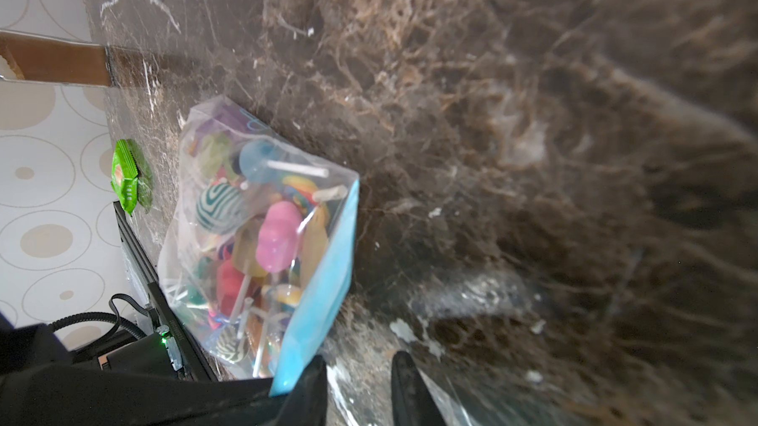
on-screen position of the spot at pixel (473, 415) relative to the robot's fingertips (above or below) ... below
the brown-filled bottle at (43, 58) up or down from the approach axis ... up
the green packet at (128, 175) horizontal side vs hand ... left
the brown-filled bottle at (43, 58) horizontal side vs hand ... left
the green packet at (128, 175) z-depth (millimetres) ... 327
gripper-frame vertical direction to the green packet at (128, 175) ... down
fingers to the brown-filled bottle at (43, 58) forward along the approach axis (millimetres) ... 242
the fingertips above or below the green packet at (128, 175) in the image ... below
